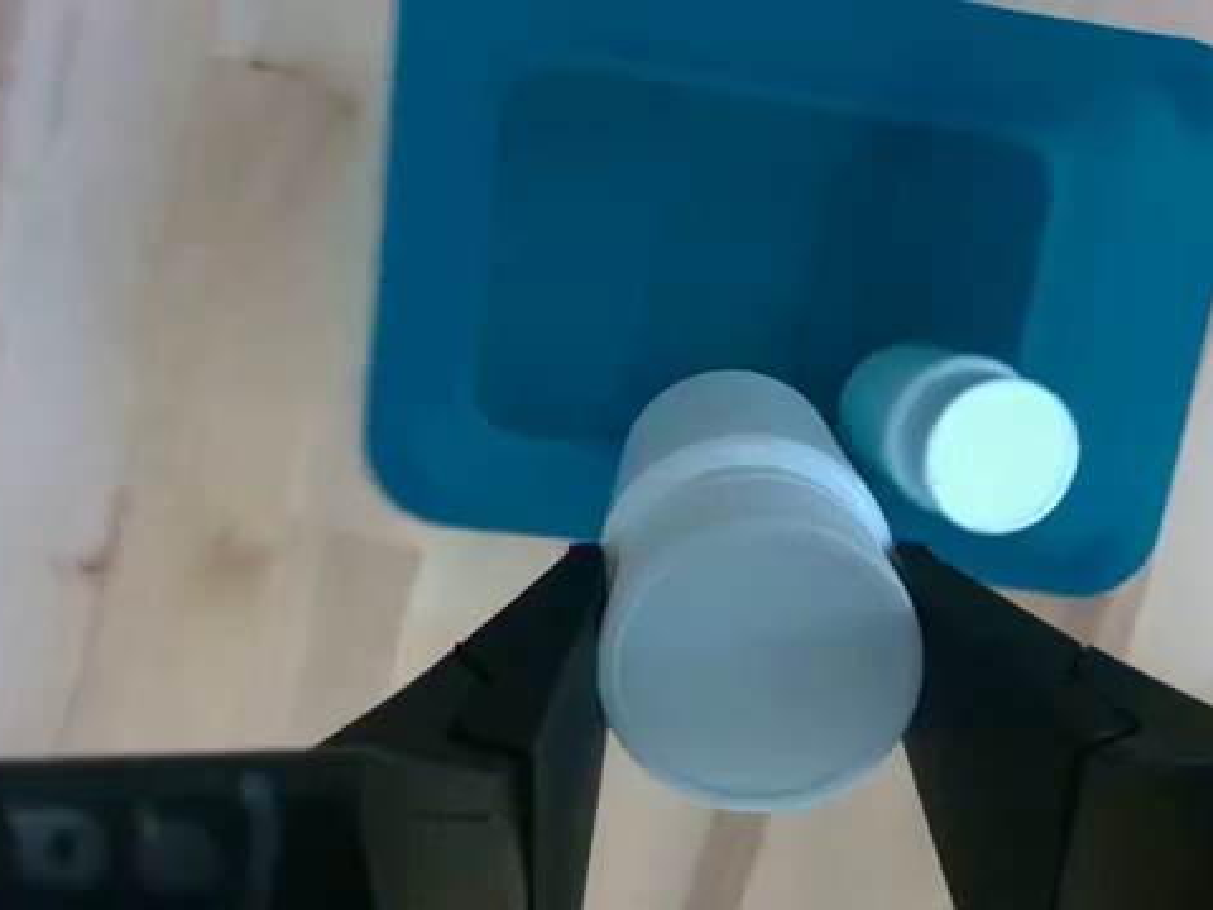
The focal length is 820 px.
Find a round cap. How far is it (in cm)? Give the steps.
Pixel: (1001, 443)
Edge pixels: (923, 455), (1077, 455)
Size in the image = 1077 − 923 = 154 px
True size ≈ 3.5 cm
Depth = focal length × true size ÷ size in the image = 820 × 3.5 ÷ 154 = 18.6 cm
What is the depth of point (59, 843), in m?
0.034
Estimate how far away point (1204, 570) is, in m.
0.275
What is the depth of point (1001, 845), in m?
0.075
